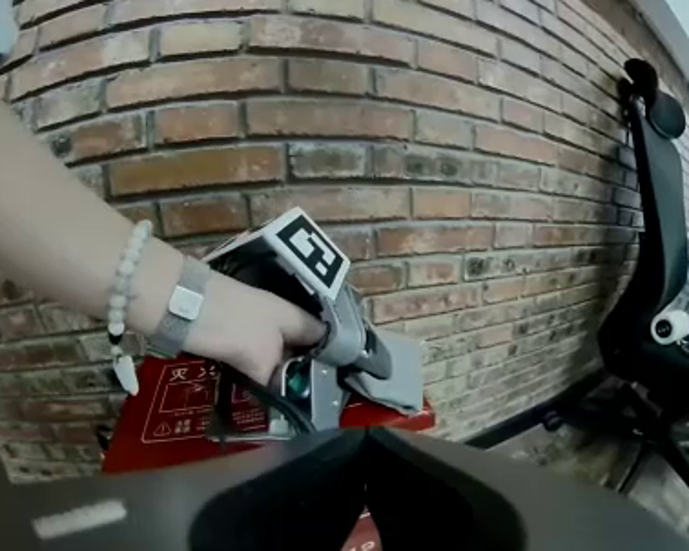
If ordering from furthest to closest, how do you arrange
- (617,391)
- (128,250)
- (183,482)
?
(617,391), (128,250), (183,482)

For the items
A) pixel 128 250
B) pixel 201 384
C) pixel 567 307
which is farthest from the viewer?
pixel 567 307

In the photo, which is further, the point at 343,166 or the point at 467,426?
the point at 467,426

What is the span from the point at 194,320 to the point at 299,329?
0.070 meters

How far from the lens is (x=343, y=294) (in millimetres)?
201

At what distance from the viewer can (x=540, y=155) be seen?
1.534 feet

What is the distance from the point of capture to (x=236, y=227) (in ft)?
1.216

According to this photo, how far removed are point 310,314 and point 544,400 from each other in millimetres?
1019

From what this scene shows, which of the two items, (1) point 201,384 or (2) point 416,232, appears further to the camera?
(2) point 416,232

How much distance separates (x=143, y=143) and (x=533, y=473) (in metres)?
0.462

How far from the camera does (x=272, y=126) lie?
34.6cm

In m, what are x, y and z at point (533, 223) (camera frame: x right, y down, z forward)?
(0.401, -0.118, 0.510)

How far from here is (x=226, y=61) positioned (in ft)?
0.996

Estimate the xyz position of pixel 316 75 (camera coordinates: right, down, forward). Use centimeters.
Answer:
(-4.3, -27.3, 33.8)

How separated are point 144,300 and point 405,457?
13.1 cm

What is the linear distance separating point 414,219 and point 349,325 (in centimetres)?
30.3

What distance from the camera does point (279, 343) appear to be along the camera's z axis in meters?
0.174

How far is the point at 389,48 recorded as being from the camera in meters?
0.347

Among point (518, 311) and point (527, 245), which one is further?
point (518, 311)

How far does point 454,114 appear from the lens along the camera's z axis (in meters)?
0.402

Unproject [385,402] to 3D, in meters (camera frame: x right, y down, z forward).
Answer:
(0.040, 0.128, 0.258)

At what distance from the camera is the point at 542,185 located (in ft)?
1.606

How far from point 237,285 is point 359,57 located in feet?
1.227
